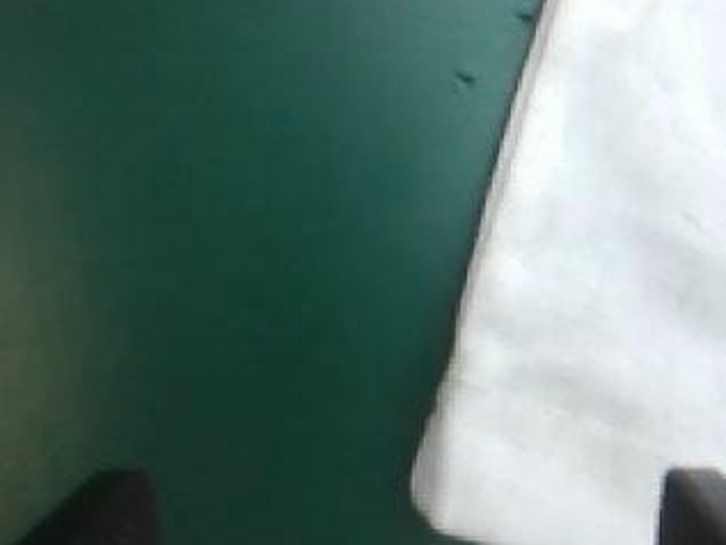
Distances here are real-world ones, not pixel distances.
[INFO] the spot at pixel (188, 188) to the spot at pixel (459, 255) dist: 1.8 inches
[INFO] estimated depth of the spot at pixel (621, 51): 7.0 inches
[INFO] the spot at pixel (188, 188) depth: 7.2 inches
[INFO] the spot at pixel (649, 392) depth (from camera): 7.2 inches
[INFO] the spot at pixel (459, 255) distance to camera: 7.2 inches
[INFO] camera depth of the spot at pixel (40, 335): 7.3 inches
